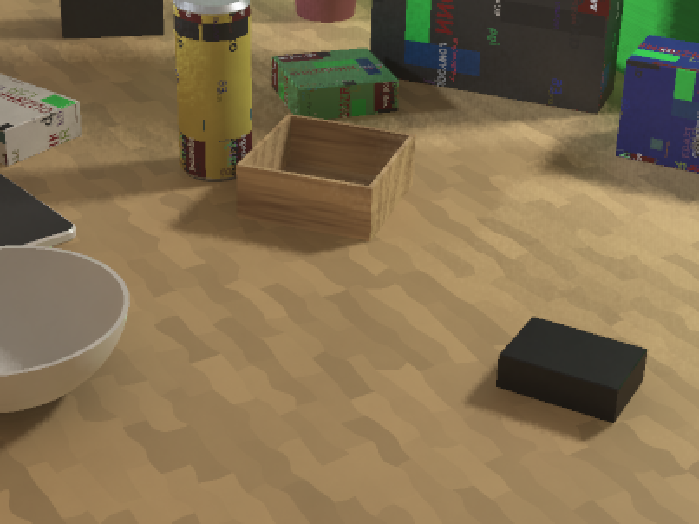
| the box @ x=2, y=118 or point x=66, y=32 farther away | point x=66, y=32 |
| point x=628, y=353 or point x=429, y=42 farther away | point x=429, y=42 |
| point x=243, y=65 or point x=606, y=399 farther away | point x=243, y=65 |
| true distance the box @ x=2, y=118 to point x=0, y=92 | 5 cm |
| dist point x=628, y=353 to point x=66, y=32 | 69 cm |
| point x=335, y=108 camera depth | 116 cm |
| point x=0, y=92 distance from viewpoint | 112 cm |
